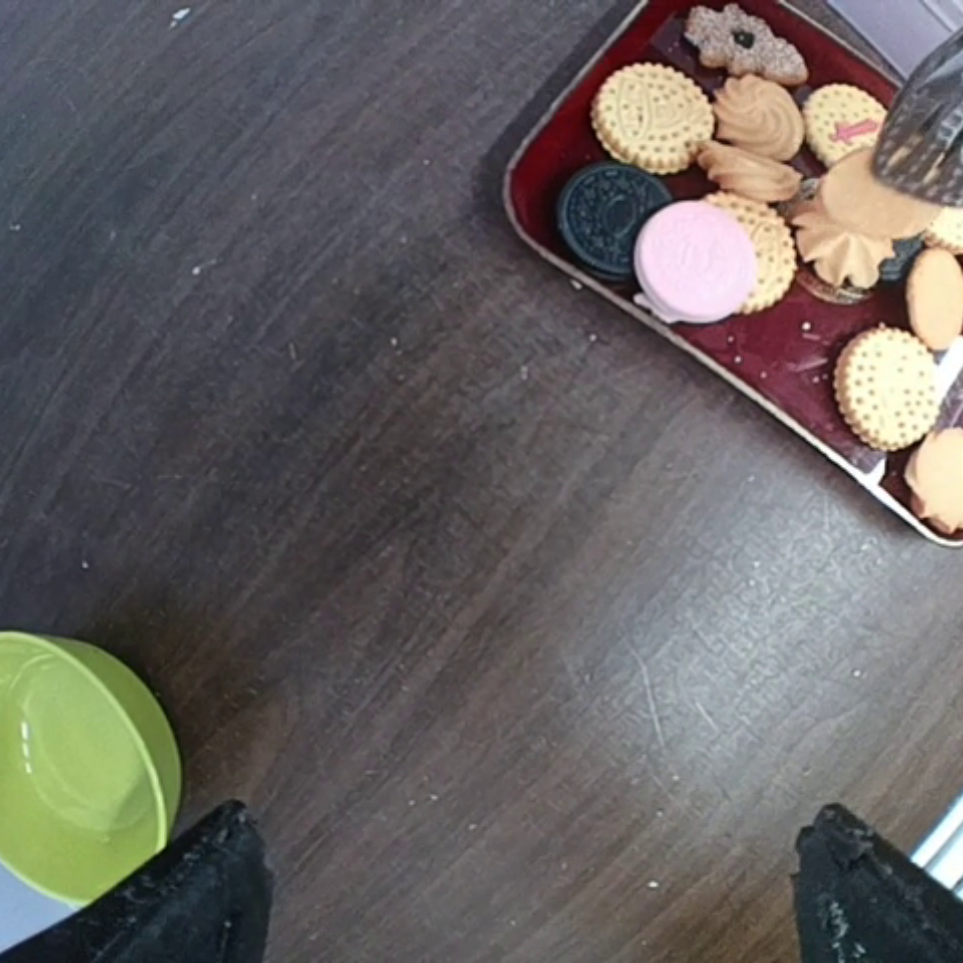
| end effector lateral offset to the red tray at [777, 356] | 9.4 centimeters to the right |
| the red tray at [777, 356] along-axis distance ahead of gripper | 18.4 centimeters |
| the green bowl at [59, 751] distance along gripper axis | 10.0 centimeters |
| Aim at the red tray at [777, 356] image vertical direction | up |
| end effector lateral offset to the green bowl at [59, 751] | 20.3 centimeters to the left |
